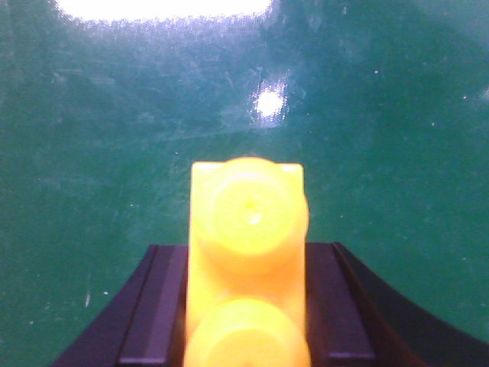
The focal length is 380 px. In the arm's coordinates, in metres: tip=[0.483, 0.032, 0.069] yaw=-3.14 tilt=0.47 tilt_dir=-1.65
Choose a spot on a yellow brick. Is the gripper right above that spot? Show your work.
Yellow brick: pixel (247, 252)
Where the gripper would land: (244, 266)
Offset right in the picture: about -0.002 m
Offset up in the picture: about 0.008 m
Picture right, in the arm's axes = (cos(yaw), sin(yaw)) = (cos(-3.14), sin(-3.14)) = (-1.000, -0.002)
Picture up, in the arm's axes = (-sin(yaw), cos(yaw)) = (0.002, -1.000)
Move = offset right * picture right + offset up * picture up = -0.002 * (-1.000, -0.002) + 0.008 * (0.002, -1.000) = (0.002, -0.008) m
Goal = tip + move = (0.483, 0.032) + (0.002, -0.008) = (0.485, 0.024) m
Length of the move = sqrt(0.002^2 + (-0.008)^2) = 0.008 m
Lined up (within 0.02 m)? 0.008 < 0.02, so yes
